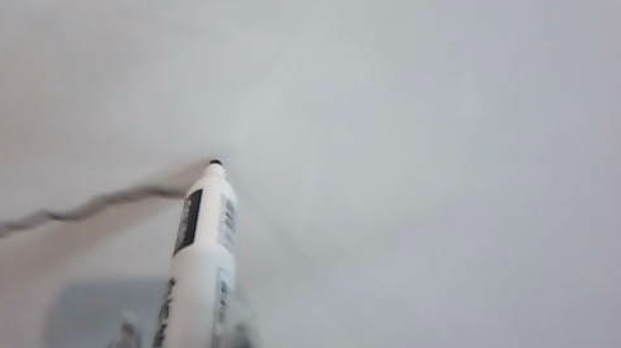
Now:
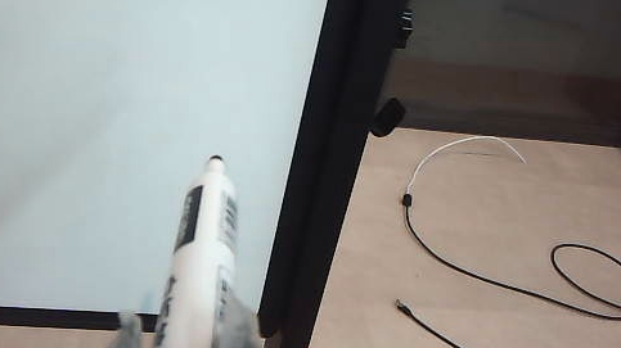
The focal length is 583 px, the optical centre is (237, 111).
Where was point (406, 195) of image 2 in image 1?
out of view
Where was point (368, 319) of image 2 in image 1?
out of view
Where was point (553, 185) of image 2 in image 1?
out of view
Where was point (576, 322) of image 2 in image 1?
out of view
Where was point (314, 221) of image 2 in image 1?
out of view
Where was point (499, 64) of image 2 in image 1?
out of view
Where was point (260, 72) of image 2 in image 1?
out of view
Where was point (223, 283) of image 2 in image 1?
moved
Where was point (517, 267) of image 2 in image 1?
out of view
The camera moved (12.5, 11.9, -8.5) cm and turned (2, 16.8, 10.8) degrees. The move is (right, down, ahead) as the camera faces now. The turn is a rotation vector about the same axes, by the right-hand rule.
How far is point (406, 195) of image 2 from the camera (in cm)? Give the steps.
In image 1: out of view, so can't triangulate
Depth ≈ 182.3 cm
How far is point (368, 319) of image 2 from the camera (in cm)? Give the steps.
In image 1: out of view, so can't triangulate
Depth ≈ 133.5 cm
